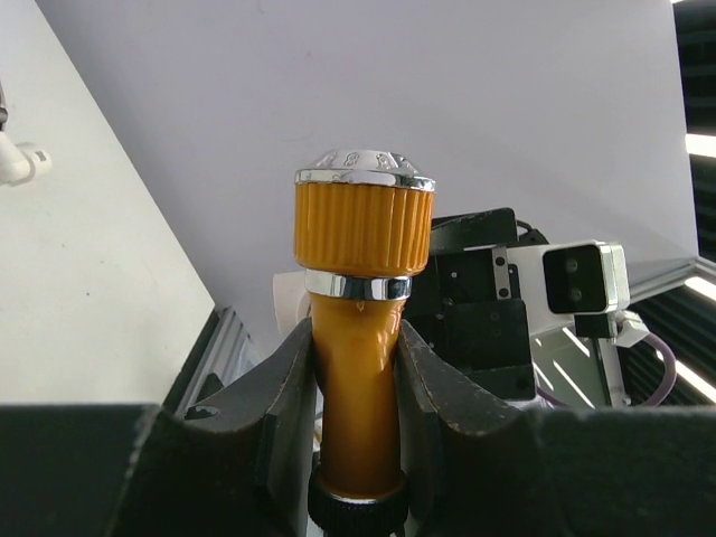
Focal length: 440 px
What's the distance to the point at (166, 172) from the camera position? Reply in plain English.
The point at (166, 172) appears at a camera distance of 76.2 centimetres.
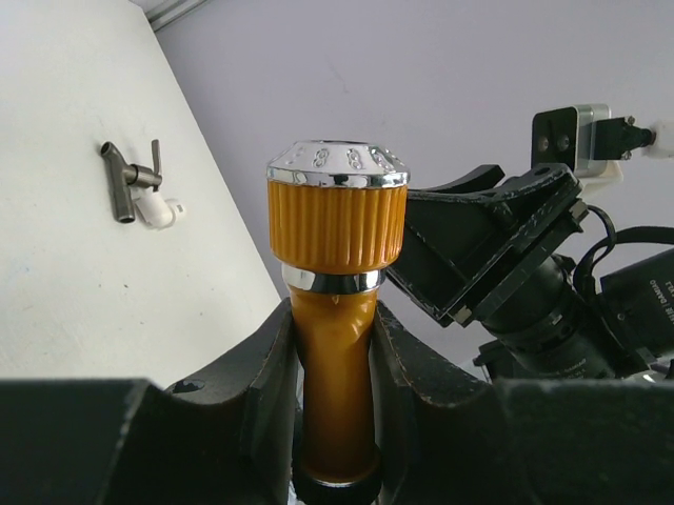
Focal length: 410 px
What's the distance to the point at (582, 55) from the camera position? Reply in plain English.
The point at (582, 55) appears at a camera distance of 71.6 centimetres.
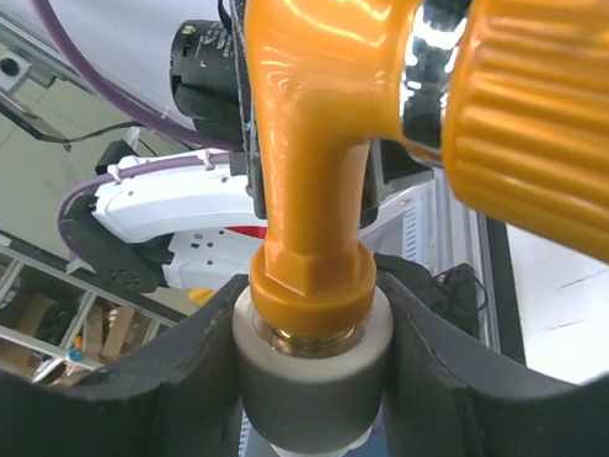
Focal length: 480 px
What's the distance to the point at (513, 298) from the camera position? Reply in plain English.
The point at (513, 298) appears at a camera distance of 50.5 centimetres.
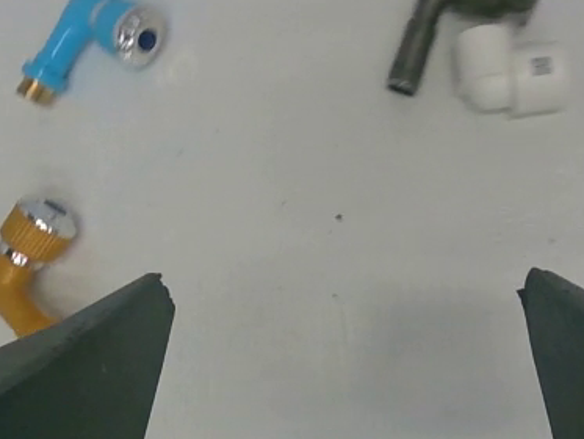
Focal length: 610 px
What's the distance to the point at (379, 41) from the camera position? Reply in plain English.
The point at (379, 41) appears at a camera distance of 37.6 centimetres.
